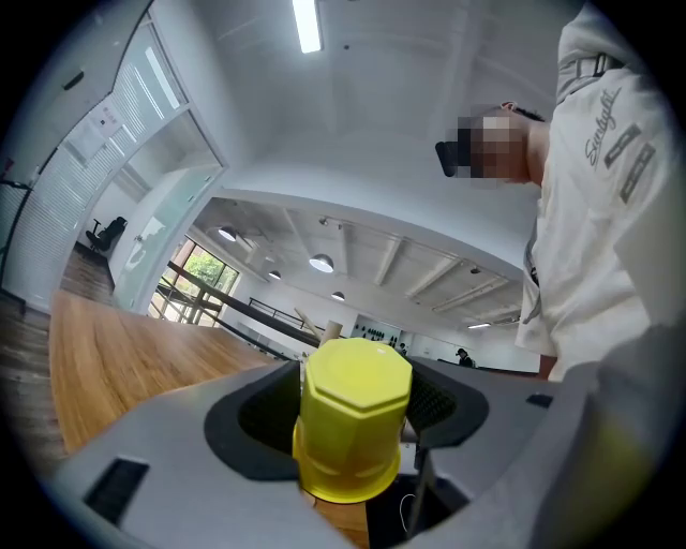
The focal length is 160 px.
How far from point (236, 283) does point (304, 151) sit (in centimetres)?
638.7

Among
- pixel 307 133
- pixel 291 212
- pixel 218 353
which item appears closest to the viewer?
pixel 218 353

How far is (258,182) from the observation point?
5.597ft

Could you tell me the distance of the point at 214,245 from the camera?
4.285 m

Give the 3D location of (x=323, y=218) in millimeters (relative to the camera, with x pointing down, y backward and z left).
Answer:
(-1169, -3066, 450)

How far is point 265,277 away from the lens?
692.2 cm

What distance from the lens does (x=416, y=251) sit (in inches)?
166.83

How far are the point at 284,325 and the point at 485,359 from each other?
7568 millimetres

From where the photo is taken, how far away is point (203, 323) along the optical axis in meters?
4.894

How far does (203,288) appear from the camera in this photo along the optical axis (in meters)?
1.273

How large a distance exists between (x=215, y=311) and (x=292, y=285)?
11.217ft

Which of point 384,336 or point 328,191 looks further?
point 384,336

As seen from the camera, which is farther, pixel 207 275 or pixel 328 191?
pixel 207 275

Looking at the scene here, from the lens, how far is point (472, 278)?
389.9cm

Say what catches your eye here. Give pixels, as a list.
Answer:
- yellow cup (352, 413)

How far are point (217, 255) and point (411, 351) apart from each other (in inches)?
346.20

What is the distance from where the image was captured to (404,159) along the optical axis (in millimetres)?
1732

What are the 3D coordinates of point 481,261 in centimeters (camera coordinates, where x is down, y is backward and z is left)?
(-16.5, -136.0, -138.2)
